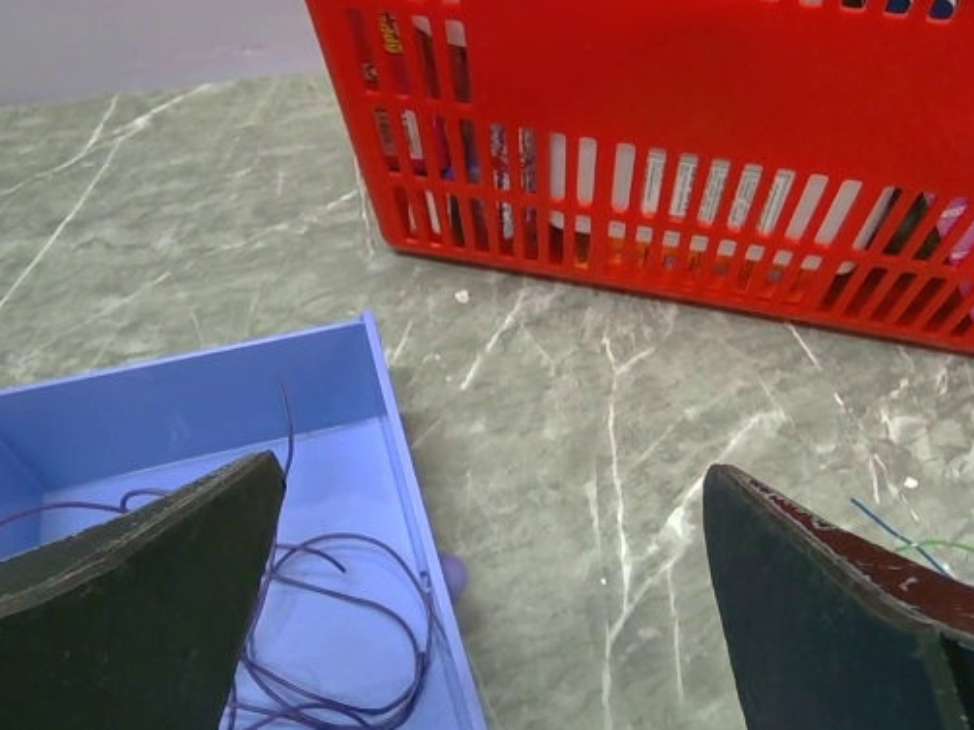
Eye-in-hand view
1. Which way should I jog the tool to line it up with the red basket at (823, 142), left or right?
Right.
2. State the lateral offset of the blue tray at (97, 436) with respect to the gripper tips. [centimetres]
Just about 18.2 cm left.
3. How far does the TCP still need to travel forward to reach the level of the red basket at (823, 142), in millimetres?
Something like 212 mm.
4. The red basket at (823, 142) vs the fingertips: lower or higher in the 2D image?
The red basket at (823, 142) is higher in the 2D image.
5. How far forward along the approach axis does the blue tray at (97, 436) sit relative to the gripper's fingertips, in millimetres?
112 mm ahead.
